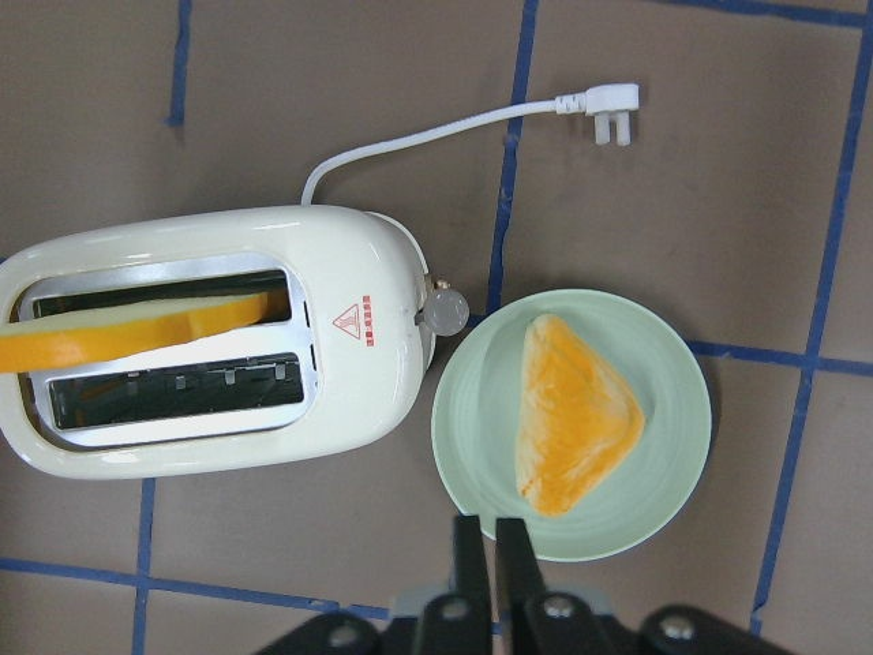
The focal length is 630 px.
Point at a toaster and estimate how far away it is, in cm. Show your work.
Location: (317, 381)
Edges: (206, 215), (234, 467)
Apparent size = √((234 - 206)² + (467 - 215)²) = 254 px
True size ≈ 12.6 cm
Depth = focal length × true size / apparent size = 630 × 12.6 / 254 = 31.3 cm
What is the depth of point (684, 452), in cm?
45.1
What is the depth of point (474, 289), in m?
0.460
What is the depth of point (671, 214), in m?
0.449
